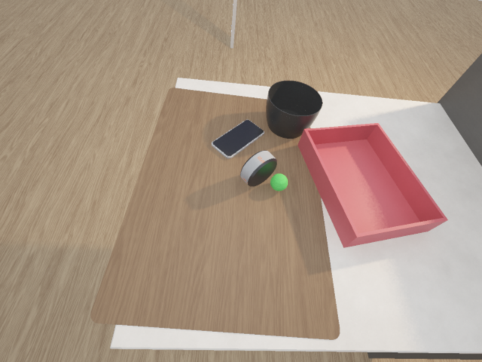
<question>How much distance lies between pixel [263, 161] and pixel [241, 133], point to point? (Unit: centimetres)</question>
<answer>17.3 centimetres.</answer>
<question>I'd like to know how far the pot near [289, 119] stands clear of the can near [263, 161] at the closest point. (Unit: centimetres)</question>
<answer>10.6 centimetres.</answer>
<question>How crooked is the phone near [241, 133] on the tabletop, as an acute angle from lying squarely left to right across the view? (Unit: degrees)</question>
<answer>46°.</answer>
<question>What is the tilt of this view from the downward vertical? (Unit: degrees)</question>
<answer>35°.</answer>
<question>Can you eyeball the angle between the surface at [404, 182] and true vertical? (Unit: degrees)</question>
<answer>0°.</answer>
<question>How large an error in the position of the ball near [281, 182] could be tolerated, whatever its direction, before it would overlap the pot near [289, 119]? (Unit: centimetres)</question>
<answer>13.4 centimetres.</answer>
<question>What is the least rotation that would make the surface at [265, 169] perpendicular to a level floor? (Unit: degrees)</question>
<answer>1°.</answer>
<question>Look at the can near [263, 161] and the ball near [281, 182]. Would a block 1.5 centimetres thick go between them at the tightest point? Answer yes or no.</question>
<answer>No.</answer>
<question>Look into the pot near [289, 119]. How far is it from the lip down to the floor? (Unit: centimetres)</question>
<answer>8.7 centimetres.</answer>
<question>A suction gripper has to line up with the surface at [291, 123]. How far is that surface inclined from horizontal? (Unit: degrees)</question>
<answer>85°.</answer>
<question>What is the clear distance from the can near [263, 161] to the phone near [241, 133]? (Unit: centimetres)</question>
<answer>6.6 centimetres.</answer>
